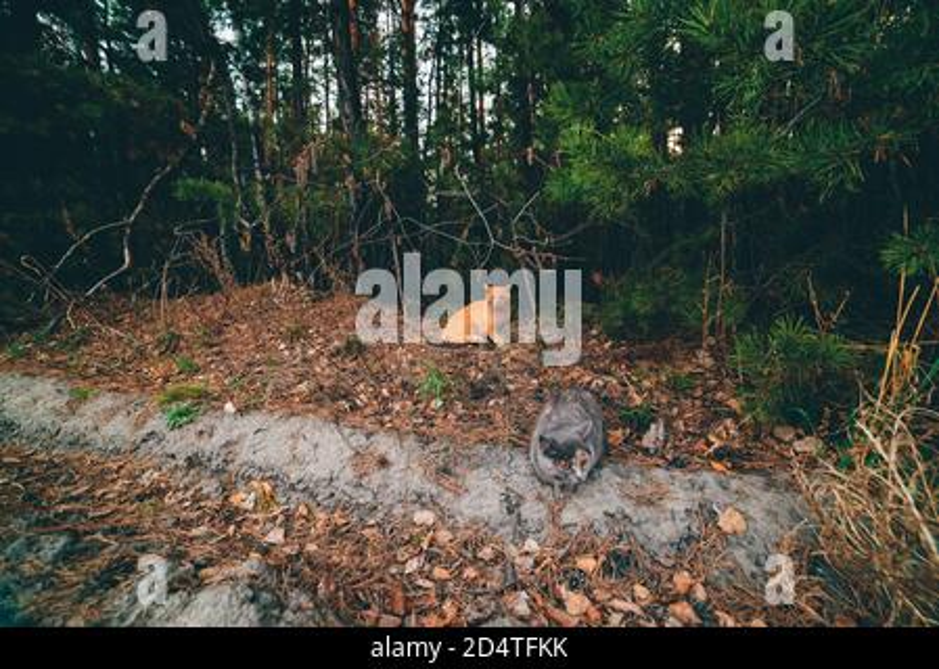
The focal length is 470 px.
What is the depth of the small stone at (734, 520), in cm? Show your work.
Edge pixels: (717, 522), (747, 522)
Actual size ≈ 12.7 cm
Size in pixels = 747 − 717 = 30 px
Distance = focal length × actual size ÷ size in pixels = 470 × 12.7 ÷ 30 = 199.0 cm
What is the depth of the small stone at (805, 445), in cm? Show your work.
Edge pixels: (792, 443), (823, 447)
Actual size ≈ 14.7 cm
Size in pixels = √((823 − 792)² + (447 − 443)²) = 31 px
Distance = focal length × actual size ÷ size in pixels = 470 × 14.7 ÷ 31 = 222.9 cm
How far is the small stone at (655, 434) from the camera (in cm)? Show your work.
Edge pixels: (656, 419), (656, 453)
Actual size ≈ 18.2 cm
Size in pixels = 453 − 419 = 34 px
Distance = focal length × actual size ÷ size in pixels = 470 × 18.2 ÷ 34 = 251.6 cm
